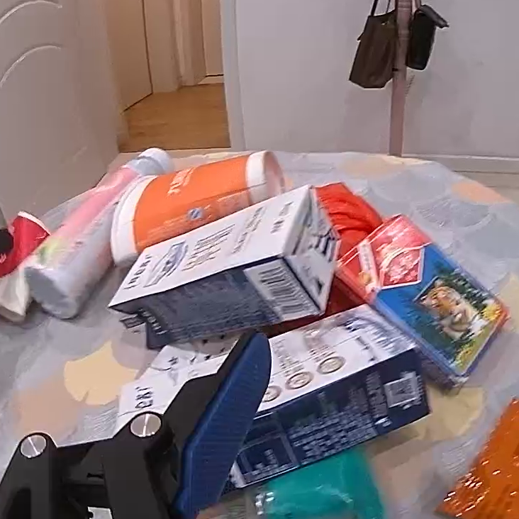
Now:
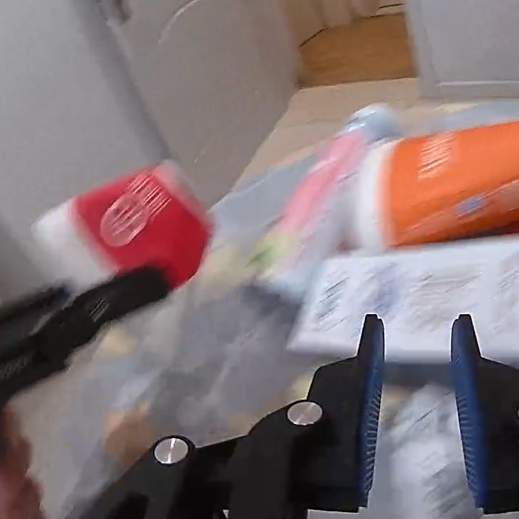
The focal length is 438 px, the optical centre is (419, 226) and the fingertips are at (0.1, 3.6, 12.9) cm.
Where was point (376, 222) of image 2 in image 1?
[130, 230]
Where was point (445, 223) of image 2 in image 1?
[178, 228]
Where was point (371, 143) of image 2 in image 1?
[145, 176]
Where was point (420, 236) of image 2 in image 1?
[159, 238]
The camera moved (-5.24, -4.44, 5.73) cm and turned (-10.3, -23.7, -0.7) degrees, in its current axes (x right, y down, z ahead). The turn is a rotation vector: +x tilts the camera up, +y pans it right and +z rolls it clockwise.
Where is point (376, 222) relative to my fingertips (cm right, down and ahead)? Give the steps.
In image 1: (130, 230)
Lens distortion: significant, but it mostly cancels in the depth
Corrected for the turn = (130, 230) rotated by (10.3, 23.7, 0.7) degrees = (343, 153)
Disparity in y = 153 - 222 = -69 px
Pixels from centre = 153 - 226 = -73 px
Depth = (focal length * move down - pixels from centre * move ahead) / disparity = (438 * (-4.44) - (-73) * 5.73) / (-69) = (-1944.72 - (-418.29)) / (-69) = -1526.43 / (-69) = 22.1 cm
Right of the camera = (x - centre x) * depth / focal length = (376 - 419) * 22.1 / 438 = -2.2 cm
Down from the camera = (y - centre y) * depth / focal length = (222 - 226) * 22.1 / 438 = -0.2 cm
Offset = (right, down, depth) - fingertips = (-2.2, -0.2, 22.1) - (0.1, 3.6, 12.9) = (-2.3, -3.8, 9.2) cm
Between the fingers? no
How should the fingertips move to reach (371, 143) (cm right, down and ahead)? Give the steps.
In image 1: (145, 176)
Lens distortion: too large to triangulate
Depth by eye ~ 28.4 cm
Right of the camera = (x - centre x) * depth / focal length = (371 - 419) * 28.4 / 438 = -3.1 cm
Down from the camera = (y - centre y) * depth / focal length = (143 - 226) * 28.4 / 438 = -5.4 cm
Offset = (right, down, depth) - fingertips = (-3.1, -5.4, 28.4) - (0.1, 3.6, 12.9) = (-3.2, -9.0, 15.5) cm
Between the fingers? no
